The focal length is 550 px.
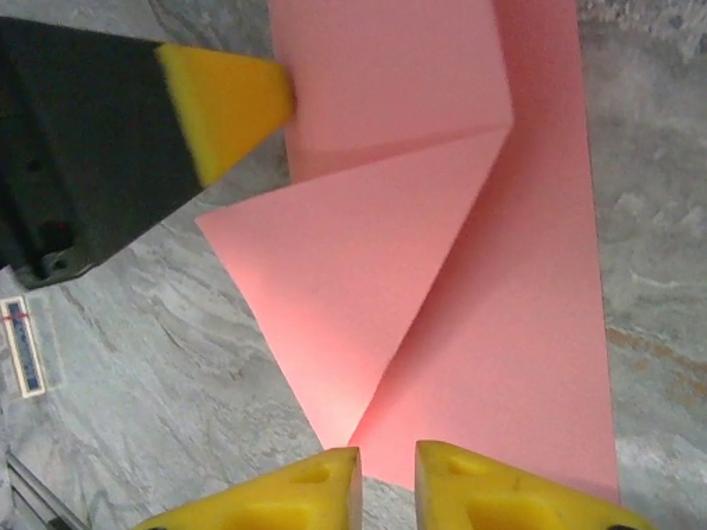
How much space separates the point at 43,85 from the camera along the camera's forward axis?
4.95 inches

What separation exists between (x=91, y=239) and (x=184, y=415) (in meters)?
0.166

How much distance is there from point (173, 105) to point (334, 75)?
1.85 inches

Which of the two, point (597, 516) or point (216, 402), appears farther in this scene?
point (216, 402)

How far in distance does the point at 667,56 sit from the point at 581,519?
0.272ft

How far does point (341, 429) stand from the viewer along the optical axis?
172mm

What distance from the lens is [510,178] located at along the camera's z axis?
0.407 feet

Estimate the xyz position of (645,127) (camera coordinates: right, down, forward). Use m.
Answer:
(0.056, -0.027, 0.101)

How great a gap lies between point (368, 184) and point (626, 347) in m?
0.070

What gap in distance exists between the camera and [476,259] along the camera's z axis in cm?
13.4

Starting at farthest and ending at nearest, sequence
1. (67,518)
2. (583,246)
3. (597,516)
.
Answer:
(67,518)
(583,246)
(597,516)

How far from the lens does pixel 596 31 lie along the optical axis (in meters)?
0.105

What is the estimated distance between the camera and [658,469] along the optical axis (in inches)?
4.30

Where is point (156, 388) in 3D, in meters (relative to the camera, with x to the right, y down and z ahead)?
(-0.108, 0.068, 0.304)

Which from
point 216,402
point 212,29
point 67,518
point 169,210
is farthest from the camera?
point 67,518

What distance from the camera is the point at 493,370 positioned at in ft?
0.446

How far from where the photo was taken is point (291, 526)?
2.87 inches

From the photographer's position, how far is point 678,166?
0.322 feet

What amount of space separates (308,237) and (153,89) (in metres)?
0.052

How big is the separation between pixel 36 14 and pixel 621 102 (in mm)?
377

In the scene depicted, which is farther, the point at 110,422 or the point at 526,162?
the point at 110,422

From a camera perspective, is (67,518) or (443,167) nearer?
(443,167)

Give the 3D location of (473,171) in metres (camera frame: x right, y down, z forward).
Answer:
(0.027, -0.021, 0.122)
